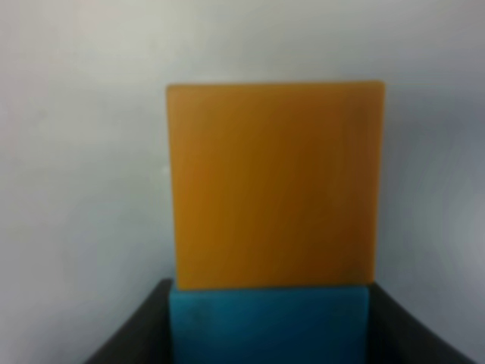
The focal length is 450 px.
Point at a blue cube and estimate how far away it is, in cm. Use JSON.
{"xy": [270, 322], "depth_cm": 10.3}
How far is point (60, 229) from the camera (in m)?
0.123
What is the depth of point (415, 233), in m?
0.127
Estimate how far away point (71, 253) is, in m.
0.123
